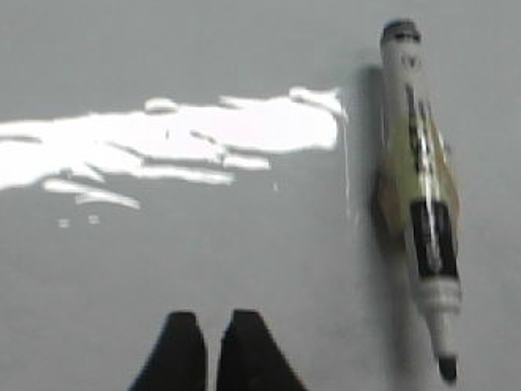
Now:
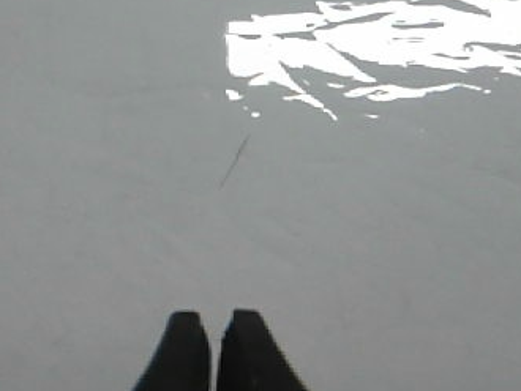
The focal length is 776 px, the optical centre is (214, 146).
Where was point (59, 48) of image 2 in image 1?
out of view
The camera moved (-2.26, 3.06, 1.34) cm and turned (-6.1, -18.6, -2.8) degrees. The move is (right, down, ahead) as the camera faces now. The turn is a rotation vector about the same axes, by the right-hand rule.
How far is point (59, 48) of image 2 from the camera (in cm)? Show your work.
Match in image 1: out of view, so can't triangulate
Depth ≈ 22.8 cm
